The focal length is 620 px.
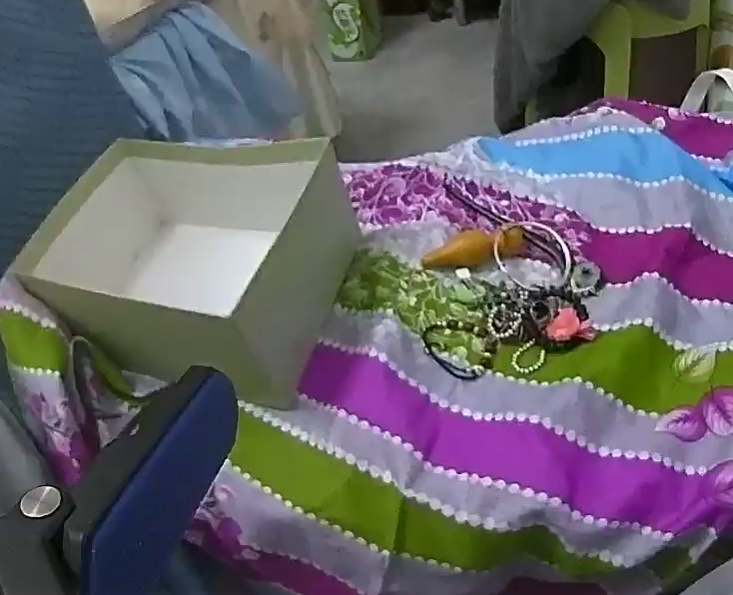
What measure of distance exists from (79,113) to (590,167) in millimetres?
531

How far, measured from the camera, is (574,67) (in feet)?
3.198

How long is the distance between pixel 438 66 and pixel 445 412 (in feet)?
4.555

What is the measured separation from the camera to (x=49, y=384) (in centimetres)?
40.7

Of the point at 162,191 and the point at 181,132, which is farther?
the point at 181,132

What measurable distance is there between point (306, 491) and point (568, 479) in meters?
0.168

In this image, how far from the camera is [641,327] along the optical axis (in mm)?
408

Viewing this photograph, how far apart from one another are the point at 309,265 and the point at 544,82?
2.399 feet

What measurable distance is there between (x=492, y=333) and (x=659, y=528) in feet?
0.614

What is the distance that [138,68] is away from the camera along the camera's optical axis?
2.235ft

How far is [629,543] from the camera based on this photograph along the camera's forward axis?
0.340 metres

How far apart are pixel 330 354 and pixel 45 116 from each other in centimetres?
38.2

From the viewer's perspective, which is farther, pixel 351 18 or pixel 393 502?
pixel 351 18

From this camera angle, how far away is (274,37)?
1.003m

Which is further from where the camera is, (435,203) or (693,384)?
(435,203)

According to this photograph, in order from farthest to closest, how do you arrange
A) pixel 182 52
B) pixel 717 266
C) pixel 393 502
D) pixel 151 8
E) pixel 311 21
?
pixel 311 21
pixel 182 52
pixel 151 8
pixel 717 266
pixel 393 502

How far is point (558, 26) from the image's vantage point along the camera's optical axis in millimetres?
813

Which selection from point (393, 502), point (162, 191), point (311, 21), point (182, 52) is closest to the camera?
point (393, 502)

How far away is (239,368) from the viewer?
0.417 metres

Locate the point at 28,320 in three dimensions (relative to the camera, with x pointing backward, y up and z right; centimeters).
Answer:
(-44.0, -2.9, -27.3)

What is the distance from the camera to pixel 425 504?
37.0cm

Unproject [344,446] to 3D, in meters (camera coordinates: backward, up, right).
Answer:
(-0.405, -0.100, -0.017)

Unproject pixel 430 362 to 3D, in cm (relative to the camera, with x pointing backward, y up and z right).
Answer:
(-44.4, -4.8, 4.6)
